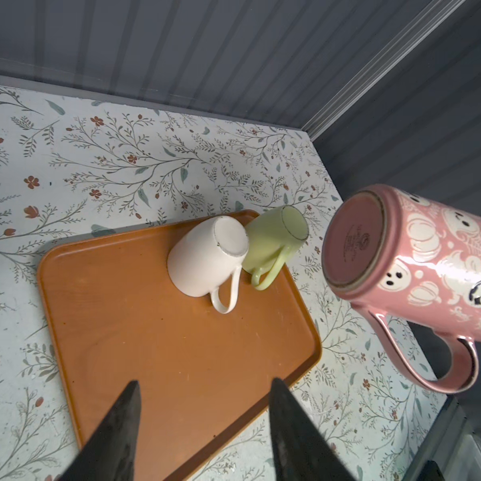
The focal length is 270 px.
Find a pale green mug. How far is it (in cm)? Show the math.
Pixel: (275, 237)
Endpoints: (245, 270), (296, 208)
Apparent size = sqrt((296 - 245)**2 + (270 - 208)**2) = 80 px
Physical size ~ 12.1 cm
Distance from the camera = focal length * physical size / apparent size = 270 * 12.1 / 80 = 40.8 cm
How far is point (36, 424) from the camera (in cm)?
24.9
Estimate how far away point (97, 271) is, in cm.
32.8
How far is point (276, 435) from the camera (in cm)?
8.4
